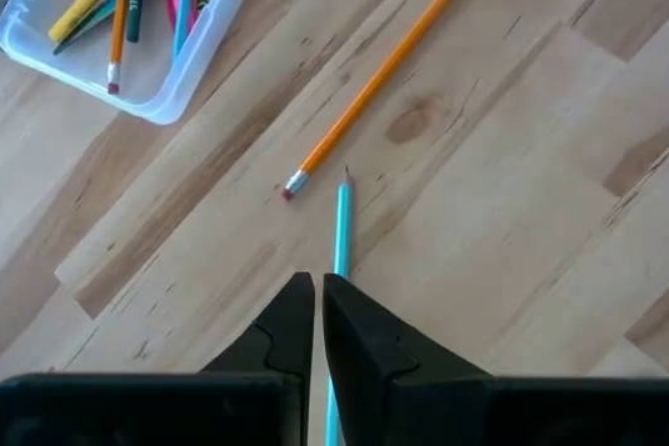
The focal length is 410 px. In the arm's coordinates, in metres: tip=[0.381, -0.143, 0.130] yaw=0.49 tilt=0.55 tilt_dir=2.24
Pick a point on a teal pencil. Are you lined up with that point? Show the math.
Teal pencil: at (342, 234)
Spot straight below the gripper: (329, 298)
Error right in the image ≈ 0.008 m
Error up in the image ≈ 0.036 m
Image right, in the arm's axes = (cos(yaw), sin(yaw)) = (cos(0.49), sin(0.49)) = (0.882, 0.471)
Image up, in the arm's axes = (-sin(yaw), cos(yaw)) = (-0.471, 0.882)
Move = error right · image right + error up · image up = 0.008 · (0.882, 0.471) + 0.036 · (-0.471, 0.882) = (-0.010, 0.036) m
Target = tip + move = (0.381, -0.143) + (-0.010, 0.036) = (0.371, -0.107) m
Length of the move = √((-0.010)² + 0.036²) = 0.037 m
Lined up (within 0.02 m)? 0.037 ≥ 0.02, so no
